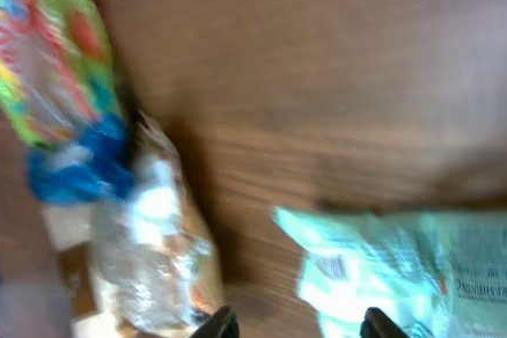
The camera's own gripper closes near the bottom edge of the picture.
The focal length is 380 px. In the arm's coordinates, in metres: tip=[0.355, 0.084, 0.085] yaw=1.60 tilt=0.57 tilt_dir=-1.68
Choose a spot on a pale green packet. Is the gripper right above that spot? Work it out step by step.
Pale green packet: at (443, 266)
Spot straight below the gripper: (398, 218)
Gap right in the image: about 0.023 m
Gap up in the image: about -0.011 m
Image right, in the arm's axes = (cos(yaw), sin(yaw)) = (cos(1.60), sin(1.60)) = (-0.029, 1.000)
Image up, in the arm's axes = (-sin(yaw), cos(yaw)) = (-1.000, -0.029)
Move = gap right * image right + gap up * image up = 0.023 * (-0.029, 1.000) + (-0.011) * (-1.000, -0.029) = (0.010, 0.023) m
Goal = tip + move = (0.355, 0.084) + (0.010, 0.023) = (0.365, 0.107) m
Distance to move = sqrt(0.010^2 + 0.023^2) = 0.025 m
Lined up (within 0.02 m)? 0.025 >= 0.02, so no
